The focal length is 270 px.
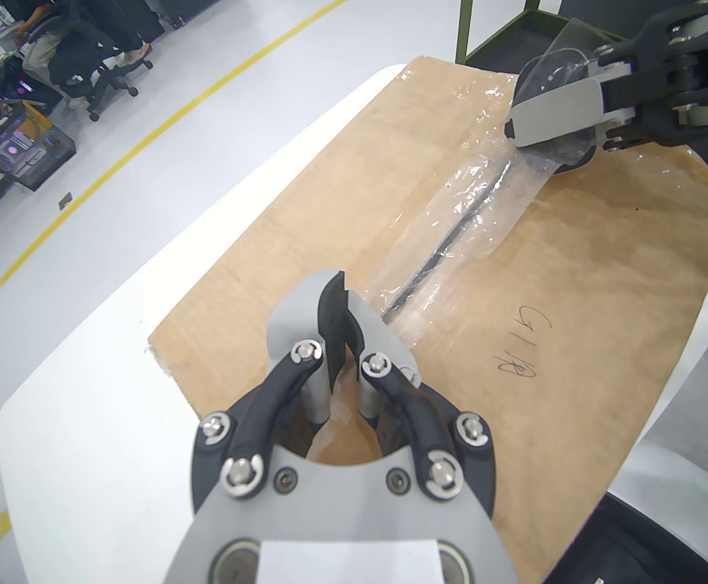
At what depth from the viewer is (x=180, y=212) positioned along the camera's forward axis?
1.347 metres

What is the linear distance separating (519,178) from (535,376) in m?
0.111

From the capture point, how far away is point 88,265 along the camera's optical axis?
135.5 centimetres

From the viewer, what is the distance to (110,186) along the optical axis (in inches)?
61.55

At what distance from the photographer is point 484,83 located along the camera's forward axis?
184 millimetres

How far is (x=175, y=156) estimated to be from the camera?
152.7 centimetres

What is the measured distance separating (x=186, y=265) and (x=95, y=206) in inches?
69.36

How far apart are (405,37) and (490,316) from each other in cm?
211.6

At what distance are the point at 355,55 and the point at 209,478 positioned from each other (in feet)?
6.903

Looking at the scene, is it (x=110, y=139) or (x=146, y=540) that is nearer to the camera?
(x=146, y=540)

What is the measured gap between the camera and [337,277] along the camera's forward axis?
11.6cm

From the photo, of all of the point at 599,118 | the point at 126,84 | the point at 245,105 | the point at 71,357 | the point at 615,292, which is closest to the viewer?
the point at 599,118

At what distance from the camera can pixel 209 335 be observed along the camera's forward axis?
0.166 metres

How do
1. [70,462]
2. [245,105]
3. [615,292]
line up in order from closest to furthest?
[615,292] → [70,462] → [245,105]

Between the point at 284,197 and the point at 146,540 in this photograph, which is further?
the point at 146,540

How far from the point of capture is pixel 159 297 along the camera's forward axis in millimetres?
399

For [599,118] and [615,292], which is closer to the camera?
[599,118]

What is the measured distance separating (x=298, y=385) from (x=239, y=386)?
3.15 inches

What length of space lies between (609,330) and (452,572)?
0.136 metres

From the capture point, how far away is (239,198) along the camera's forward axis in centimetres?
43.2

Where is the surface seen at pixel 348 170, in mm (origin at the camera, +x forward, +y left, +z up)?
(187, -3, 88)

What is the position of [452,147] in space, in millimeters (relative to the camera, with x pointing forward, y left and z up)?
(172, -72, 97)

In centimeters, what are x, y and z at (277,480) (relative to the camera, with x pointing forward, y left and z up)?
(6.4, 1.7, -4.7)
